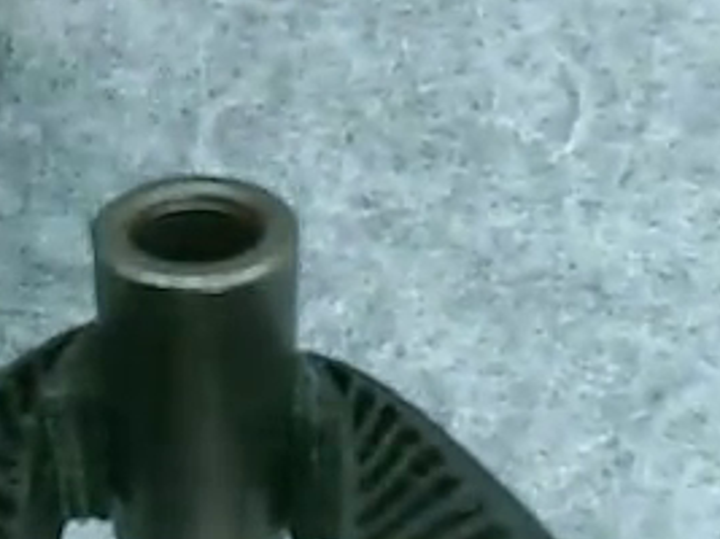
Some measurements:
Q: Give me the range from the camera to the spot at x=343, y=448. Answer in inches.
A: 4.4
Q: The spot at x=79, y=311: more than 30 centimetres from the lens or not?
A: No
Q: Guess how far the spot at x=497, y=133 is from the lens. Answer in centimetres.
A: 17.4
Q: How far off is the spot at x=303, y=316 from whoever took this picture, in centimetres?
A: 17.2
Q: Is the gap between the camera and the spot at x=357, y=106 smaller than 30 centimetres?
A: Yes
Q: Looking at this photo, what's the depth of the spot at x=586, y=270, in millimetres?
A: 173
